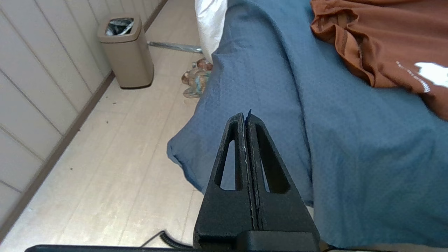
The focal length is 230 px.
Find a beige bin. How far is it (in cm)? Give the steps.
Location: (125, 46)
Edges: (107, 56), (147, 45)
Span in the image = sqrt((147 - 107)^2 + (56 - 45)^2) = 41 px
Real span ≈ 20.1 cm
Depth = focal length * real span / span in the image = 230 * 20.1 / 41 = 112.8 cm
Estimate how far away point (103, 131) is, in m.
1.103
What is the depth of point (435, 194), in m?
0.354
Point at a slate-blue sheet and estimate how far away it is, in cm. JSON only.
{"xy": [359, 137], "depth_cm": 32.3}
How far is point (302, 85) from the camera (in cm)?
34.1
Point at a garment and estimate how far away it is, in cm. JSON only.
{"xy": [386, 33], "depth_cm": 42.3}
